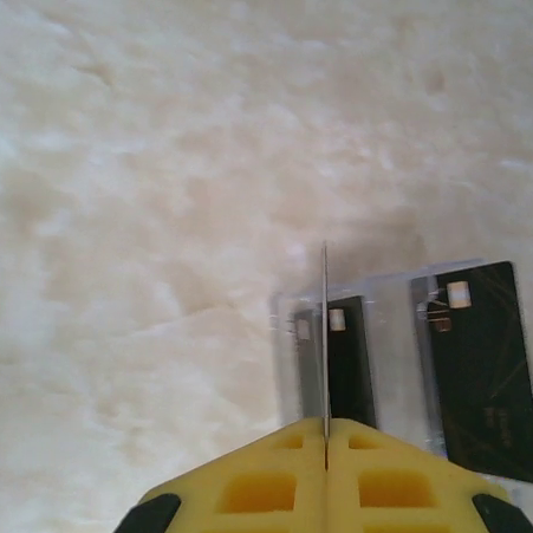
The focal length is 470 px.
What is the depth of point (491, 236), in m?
0.29
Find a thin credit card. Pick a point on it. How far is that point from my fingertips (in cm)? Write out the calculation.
Where the fingertips would meet: at (328, 443), depth ≈ 9.3 cm
Thin credit card: at (479, 371), depth ≈ 18.9 cm
Forward = object depth − fingertip depth = 18.9 − 9.3 = 9.6 cm
Right of the fingertips ≈ 6.2 cm
Down from the fingertips ≈ 0.7 cm
Straight-line distance = √(forward² + right² + down²) = √(9.6² + 6.2² + 0.7²) = 11.4 cm
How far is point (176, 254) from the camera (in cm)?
29.3
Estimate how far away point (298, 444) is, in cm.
8.1
